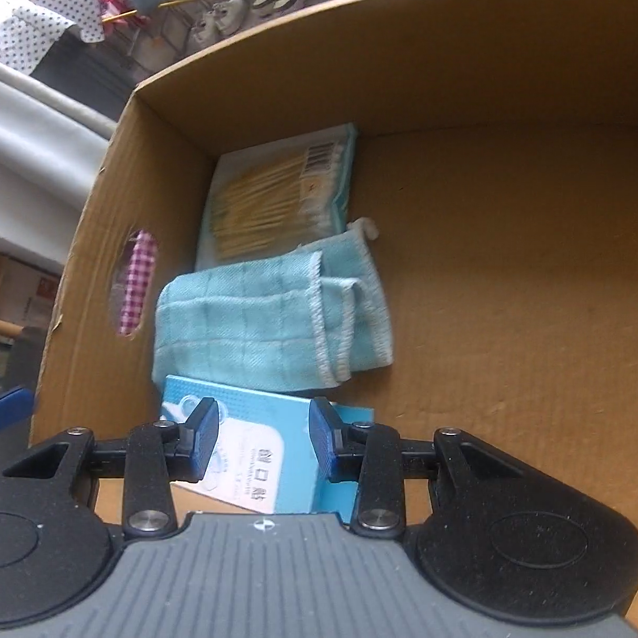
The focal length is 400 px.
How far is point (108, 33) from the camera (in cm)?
130.6
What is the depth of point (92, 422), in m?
0.23
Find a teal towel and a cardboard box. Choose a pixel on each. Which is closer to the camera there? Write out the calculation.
Teal towel: pixel (298, 320), depth: about 21.0 cm
Cardboard box: pixel (520, 176), depth: about 18.6 cm
Compare the depths: 18.6 < 21.0
Closer to the camera: cardboard box
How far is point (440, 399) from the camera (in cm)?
18.6
